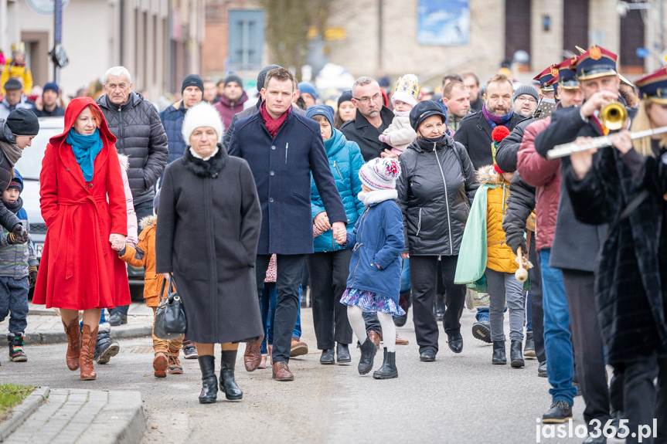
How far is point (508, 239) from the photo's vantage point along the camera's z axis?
16344 millimetres

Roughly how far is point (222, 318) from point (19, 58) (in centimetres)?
2462

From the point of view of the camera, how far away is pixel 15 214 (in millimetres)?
19453

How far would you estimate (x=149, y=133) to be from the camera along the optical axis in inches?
855

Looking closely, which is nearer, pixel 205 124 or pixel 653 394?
pixel 653 394

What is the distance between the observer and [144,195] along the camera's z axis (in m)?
22.2

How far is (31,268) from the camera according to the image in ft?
66.5

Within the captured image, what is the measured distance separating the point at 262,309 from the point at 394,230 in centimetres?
169

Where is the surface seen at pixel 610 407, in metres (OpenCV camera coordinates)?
(1.52, 1.02, 12.93)

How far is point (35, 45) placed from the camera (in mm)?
61875

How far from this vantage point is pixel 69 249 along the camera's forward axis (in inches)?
677

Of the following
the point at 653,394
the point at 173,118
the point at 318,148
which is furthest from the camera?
the point at 173,118

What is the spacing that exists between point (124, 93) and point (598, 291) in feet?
33.0

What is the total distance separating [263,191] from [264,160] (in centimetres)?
24

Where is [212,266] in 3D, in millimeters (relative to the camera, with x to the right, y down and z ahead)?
(-773, 287, 15094)

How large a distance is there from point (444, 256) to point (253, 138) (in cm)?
272

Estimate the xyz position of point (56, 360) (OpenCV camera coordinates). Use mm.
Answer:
(-2285, 1146, 19391)

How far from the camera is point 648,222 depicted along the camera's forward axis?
11.2 m

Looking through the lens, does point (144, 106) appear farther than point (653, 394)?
Yes

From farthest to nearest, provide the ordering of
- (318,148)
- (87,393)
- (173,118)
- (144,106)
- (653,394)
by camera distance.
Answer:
(173,118) > (144,106) > (318,148) > (87,393) > (653,394)

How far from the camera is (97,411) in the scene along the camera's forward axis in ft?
44.5

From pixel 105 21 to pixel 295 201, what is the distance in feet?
167

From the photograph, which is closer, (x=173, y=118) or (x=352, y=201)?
(x=352, y=201)
